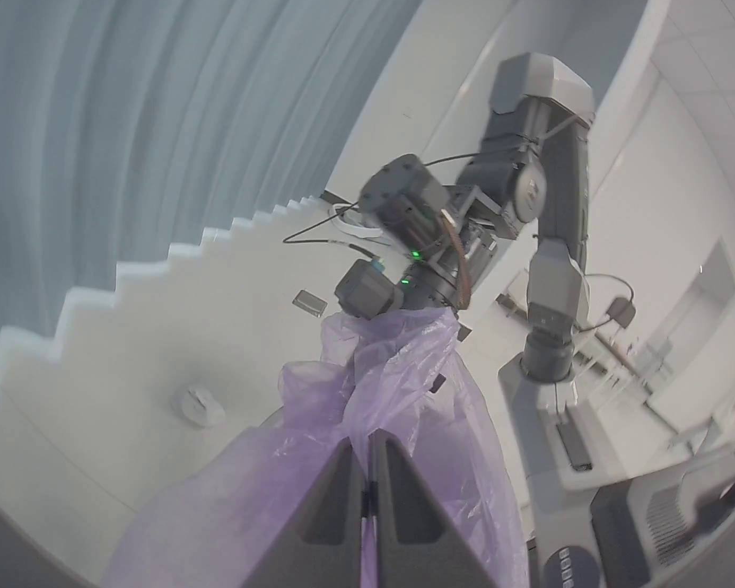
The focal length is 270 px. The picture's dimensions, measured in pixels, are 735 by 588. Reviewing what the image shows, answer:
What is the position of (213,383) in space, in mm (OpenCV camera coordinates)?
(-349, 204, 555)

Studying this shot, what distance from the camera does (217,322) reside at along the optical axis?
27.02 inches

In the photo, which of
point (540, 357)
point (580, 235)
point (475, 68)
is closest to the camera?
point (580, 235)

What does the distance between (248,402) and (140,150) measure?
0.630m

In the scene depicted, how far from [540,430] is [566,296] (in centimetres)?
20.8

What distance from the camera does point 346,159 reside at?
6.819 ft

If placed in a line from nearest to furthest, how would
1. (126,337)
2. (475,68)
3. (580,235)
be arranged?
(580,235) → (126,337) → (475,68)

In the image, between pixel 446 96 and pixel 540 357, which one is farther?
pixel 446 96

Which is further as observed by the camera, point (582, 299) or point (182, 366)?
point (182, 366)

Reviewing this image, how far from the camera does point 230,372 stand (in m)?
0.598

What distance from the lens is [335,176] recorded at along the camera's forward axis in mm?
2145

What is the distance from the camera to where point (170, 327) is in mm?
594

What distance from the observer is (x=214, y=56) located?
0.462 metres

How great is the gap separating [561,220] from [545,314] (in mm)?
144

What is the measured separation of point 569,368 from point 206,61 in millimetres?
975

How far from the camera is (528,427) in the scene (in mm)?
371

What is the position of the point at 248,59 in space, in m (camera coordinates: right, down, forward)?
(-0.321, -0.640, 0.568)

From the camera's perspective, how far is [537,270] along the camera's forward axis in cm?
36.0

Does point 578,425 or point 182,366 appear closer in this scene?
point 578,425

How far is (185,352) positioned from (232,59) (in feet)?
2.435

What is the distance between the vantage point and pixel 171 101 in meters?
0.441

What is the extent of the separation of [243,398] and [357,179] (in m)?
1.978

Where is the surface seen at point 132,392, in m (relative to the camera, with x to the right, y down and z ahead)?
(-0.479, 0.201, 0.432)
